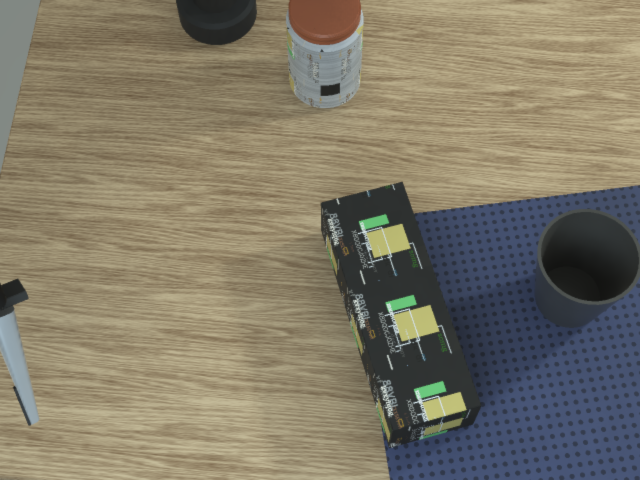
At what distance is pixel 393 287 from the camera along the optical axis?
95.4 centimetres

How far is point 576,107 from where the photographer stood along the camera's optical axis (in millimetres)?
1099

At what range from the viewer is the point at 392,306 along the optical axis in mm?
947

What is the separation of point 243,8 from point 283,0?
0.063 meters

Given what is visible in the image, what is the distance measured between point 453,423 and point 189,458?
228 mm

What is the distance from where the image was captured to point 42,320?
3.317 ft

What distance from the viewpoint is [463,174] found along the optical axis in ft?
3.509

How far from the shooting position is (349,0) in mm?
1004

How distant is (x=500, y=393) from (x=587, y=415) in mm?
77

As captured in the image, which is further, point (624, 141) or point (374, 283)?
point (624, 141)

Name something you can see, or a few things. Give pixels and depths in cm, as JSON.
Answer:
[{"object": "box", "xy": [398, 315], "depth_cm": 94.4}]

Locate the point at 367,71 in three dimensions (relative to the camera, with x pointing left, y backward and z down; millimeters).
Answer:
(-48, -1118, -169)

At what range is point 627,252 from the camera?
951mm

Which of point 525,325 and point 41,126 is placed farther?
point 41,126

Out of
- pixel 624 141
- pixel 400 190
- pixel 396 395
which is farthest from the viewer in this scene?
pixel 624 141

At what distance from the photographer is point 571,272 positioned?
1.020 meters

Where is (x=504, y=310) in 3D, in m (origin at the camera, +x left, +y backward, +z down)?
(-0.167, -1.010, 0.064)

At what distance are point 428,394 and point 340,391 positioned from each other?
9.8 cm
